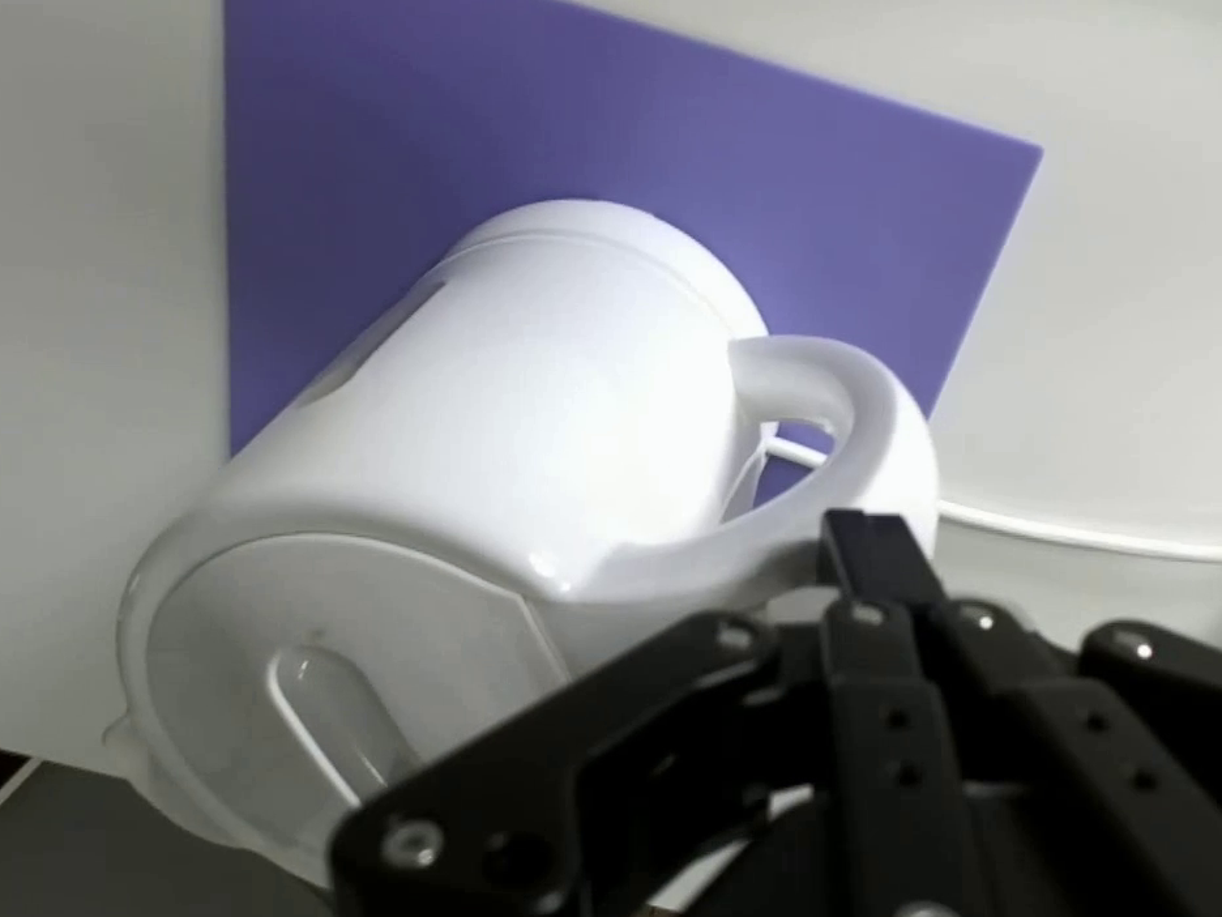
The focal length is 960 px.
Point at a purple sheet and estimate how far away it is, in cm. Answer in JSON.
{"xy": [432, 110], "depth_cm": 31.1}
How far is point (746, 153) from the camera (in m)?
0.301
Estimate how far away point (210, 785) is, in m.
0.215
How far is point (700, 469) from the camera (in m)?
0.231
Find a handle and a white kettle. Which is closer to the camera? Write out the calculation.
Handle: at (810, 382), depth ≈ 24.9 cm
White kettle: at (478, 515), depth ≈ 17.4 cm
Compare the depths: 17.4 < 24.9
Closer to the camera: white kettle
